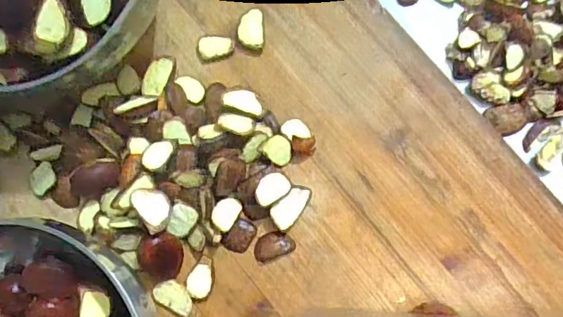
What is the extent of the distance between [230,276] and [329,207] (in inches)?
2.91

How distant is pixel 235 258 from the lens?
11.51 inches

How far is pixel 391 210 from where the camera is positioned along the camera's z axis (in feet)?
0.932

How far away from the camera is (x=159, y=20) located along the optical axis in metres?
0.308

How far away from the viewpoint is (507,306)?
272 mm

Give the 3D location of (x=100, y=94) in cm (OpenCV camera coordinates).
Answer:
(-11.1, -3.9, 29.7)

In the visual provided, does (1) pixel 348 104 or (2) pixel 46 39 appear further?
(1) pixel 348 104

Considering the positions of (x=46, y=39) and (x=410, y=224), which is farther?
(x=410, y=224)

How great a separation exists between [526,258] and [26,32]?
0.947 ft

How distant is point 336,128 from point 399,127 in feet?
0.124

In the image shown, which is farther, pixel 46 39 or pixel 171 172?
pixel 171 172

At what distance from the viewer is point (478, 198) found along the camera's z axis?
279 millimetres

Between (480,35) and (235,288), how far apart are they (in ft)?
0.699

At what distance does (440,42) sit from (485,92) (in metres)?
0.043

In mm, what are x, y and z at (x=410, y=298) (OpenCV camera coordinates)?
(75, 82, 279)

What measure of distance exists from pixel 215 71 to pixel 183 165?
6.4cm

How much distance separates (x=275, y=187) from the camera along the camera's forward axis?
0.277 m

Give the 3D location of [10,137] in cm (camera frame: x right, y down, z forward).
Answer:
(-17.1, -1.3, 30.7)

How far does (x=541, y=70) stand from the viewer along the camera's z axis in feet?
0.936

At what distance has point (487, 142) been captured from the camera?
0.922 feet

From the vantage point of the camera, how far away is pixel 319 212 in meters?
0.289
